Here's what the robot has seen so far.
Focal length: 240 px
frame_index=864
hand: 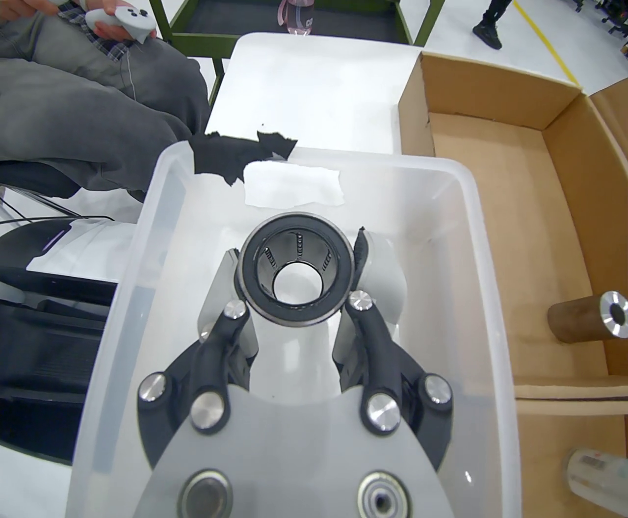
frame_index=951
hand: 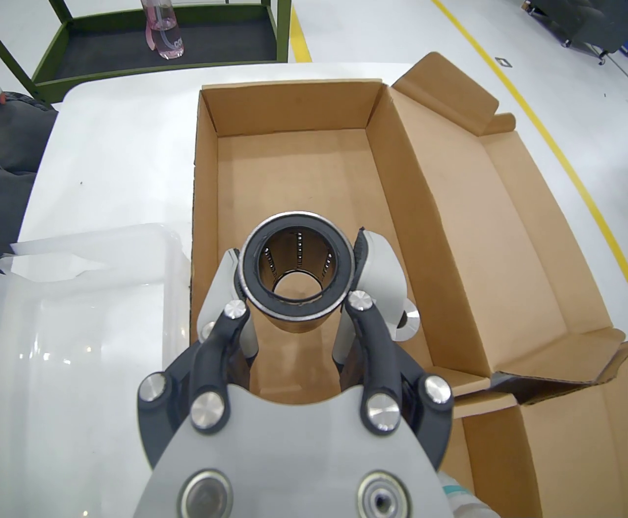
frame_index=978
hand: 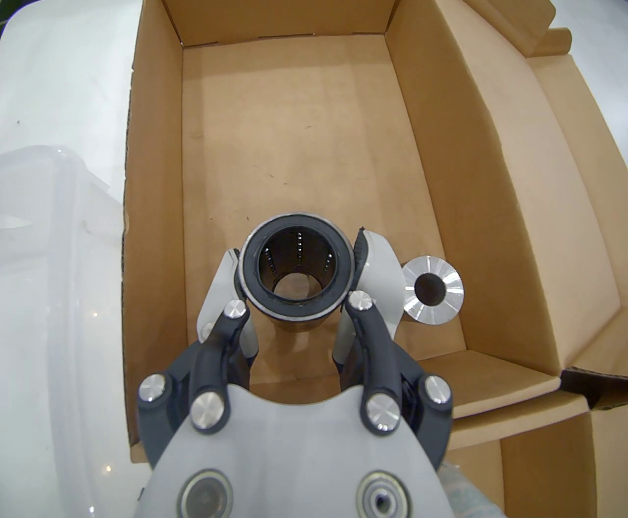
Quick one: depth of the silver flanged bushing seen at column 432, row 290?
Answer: About 13.4 centimeters
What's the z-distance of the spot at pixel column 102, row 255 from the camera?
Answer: About 17.9 centimeters
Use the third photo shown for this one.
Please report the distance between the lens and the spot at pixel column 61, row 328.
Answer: About 16.7 centimeters
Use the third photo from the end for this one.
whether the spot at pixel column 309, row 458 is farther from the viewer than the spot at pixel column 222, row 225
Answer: No
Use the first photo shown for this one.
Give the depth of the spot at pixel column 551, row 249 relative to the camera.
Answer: About 23.3 centimeters
